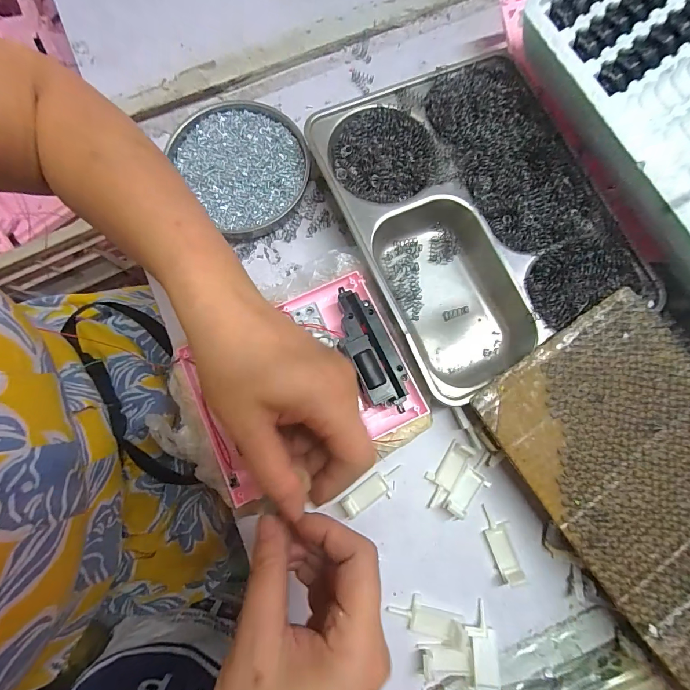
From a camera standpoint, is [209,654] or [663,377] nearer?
[663,377]

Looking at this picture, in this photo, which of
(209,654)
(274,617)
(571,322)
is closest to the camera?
(274,617)

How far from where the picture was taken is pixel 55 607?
0.19 metres

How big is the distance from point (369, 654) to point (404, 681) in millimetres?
185

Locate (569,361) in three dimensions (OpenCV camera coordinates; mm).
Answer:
(174, 12, 284)

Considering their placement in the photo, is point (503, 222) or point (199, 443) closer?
point (199, 443)

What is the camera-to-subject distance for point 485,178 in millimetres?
312

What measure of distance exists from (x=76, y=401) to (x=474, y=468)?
1.080 feet

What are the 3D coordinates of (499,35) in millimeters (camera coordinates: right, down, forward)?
(166, -334, 387)

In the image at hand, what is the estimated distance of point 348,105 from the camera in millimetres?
323

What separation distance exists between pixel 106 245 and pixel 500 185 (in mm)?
716

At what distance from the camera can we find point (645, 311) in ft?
0.96

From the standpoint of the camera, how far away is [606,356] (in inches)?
11.26

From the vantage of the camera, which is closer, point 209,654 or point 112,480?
point 112,480

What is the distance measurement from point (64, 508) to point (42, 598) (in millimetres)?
42

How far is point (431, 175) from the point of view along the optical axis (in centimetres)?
31.4

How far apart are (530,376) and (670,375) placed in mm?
109

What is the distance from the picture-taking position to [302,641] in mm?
165

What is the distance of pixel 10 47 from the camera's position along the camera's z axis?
22.0cm

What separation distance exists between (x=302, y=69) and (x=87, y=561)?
1.655 ft

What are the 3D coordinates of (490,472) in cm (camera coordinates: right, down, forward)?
(12.5, 10.9, 31.2)

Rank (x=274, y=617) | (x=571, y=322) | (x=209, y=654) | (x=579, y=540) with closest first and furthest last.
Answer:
(x=274, y=617)
(x=579, y=540)
(x=571, y=322)
(x=209, y=654)

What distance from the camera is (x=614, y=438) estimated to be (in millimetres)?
277
